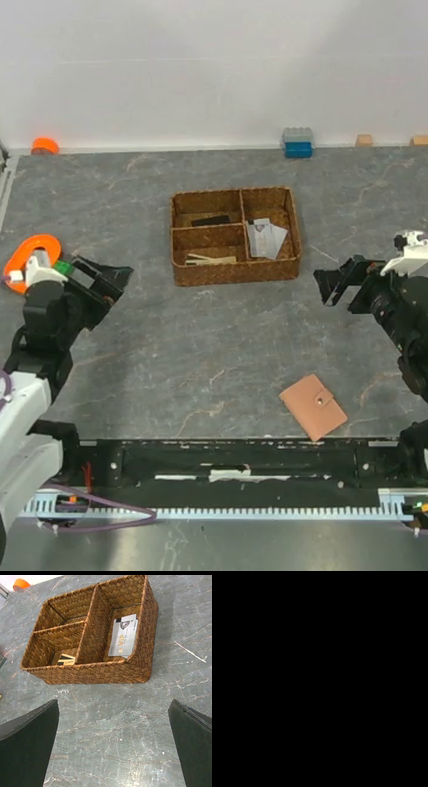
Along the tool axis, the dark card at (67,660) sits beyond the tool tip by nine inches.
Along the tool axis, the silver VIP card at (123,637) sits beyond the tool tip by nine inches.
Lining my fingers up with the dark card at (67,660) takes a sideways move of four inches to the left.
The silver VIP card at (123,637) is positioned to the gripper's right.
